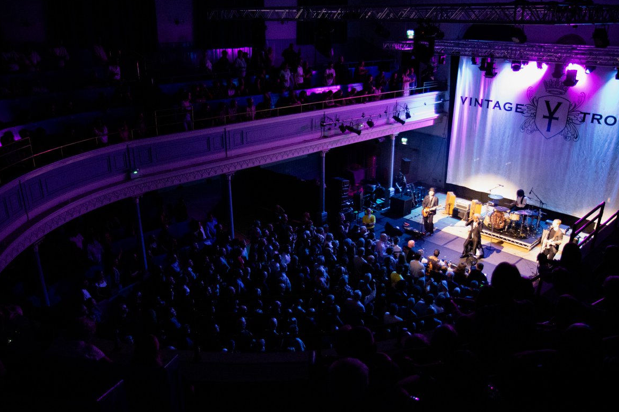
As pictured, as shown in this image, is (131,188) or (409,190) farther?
(409,190)

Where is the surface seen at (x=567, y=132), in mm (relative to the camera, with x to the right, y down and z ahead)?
(8061, -2314, 14601)

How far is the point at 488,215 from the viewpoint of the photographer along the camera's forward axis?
14.4 meters

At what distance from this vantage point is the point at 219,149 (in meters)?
11.5

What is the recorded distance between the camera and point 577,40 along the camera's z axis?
45.8 feet

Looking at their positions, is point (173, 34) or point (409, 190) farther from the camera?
point (409, 190)

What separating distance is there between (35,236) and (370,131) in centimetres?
1048

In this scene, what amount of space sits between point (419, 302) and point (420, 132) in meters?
12.3

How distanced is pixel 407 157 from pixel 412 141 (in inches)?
27.1

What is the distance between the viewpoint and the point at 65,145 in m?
8.14

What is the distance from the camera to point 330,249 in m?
9.98

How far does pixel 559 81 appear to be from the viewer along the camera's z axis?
14348mm

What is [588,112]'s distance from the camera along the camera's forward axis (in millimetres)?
14046

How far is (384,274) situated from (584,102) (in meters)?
9.32

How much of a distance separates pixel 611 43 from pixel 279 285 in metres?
12.2

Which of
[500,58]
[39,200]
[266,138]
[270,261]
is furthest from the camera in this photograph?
[500,58]

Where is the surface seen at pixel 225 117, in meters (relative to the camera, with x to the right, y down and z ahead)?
(-2.07, -2.20, 11.57)

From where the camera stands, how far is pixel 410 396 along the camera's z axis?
2.88 m

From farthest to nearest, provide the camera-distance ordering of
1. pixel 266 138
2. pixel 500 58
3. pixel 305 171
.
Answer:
pixel 305 171, pixel 500 58, pixel 266 138

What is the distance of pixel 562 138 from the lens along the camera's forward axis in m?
14.7

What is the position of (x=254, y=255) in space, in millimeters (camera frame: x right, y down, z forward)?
(-1196, 1083, 10103)

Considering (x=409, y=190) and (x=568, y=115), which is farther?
(x=409, y=190)

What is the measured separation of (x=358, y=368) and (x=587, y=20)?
28.5ft
